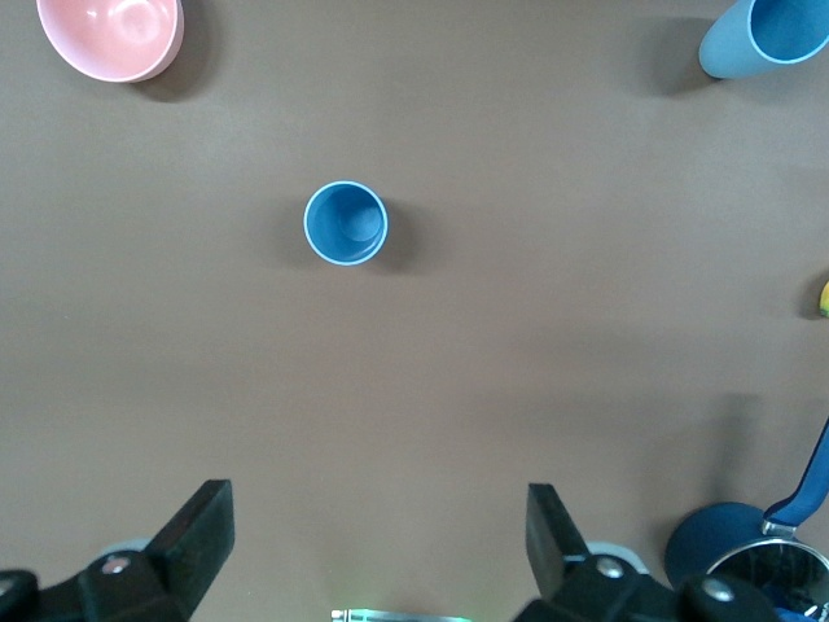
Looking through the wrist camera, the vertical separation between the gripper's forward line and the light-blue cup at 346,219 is 11.8 cm up.
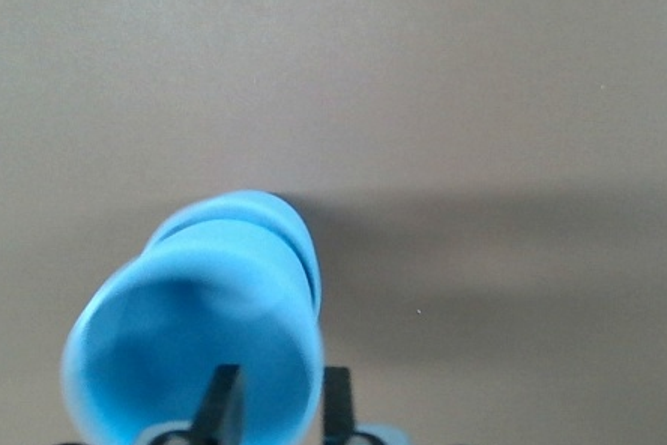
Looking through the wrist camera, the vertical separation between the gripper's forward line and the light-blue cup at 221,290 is 0.3 cm up.
